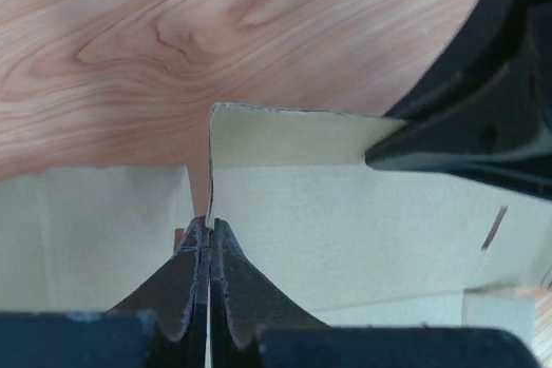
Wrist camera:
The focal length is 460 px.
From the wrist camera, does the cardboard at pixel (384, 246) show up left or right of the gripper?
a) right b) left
a
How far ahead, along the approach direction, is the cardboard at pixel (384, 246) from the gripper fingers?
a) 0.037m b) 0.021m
a
